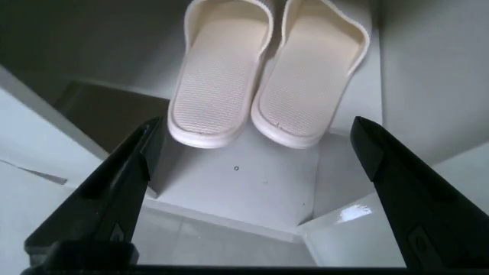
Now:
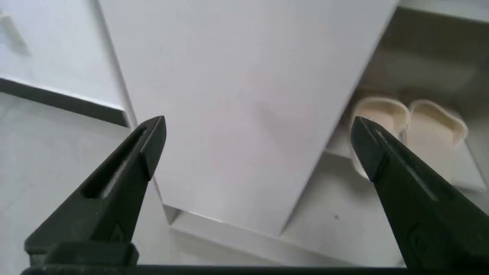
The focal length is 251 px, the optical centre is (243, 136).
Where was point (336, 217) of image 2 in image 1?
[235, 173]
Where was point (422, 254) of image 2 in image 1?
on the gripper
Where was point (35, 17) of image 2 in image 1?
out of view
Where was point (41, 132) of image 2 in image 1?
out of view
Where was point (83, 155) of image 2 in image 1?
out of view
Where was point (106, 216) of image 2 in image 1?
on the gripper
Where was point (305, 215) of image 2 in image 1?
[195, 171]
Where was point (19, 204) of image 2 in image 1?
out of view
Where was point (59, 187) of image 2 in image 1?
out of view
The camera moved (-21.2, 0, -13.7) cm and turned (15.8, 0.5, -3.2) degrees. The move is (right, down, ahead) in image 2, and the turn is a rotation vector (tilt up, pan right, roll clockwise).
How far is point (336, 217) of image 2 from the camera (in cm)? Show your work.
Same point in image 1: (235, 173)
Lens distortion: small
With the camera's turn undone = (235, 173) rotated by (-15.8, -0.5, 3.2) degrees = (228, 248)
Shift in x = 228 − 336 = -108 px
Pixels from centre = 228 − 243 = -15 px
Depth = (focal length × move right − pixels from centre × move ahead) / shift = (251 × (-21.2) − (-15) × (-13.7)) / (-108) = (-5321.2 − 205.5) / (-108) = -5526.7 / (-108) = 51.2 cm
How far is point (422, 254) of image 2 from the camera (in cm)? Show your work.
Same point in image 1: it moves with the camera, so can't triangulate
Depth ≈ 7.6 cm
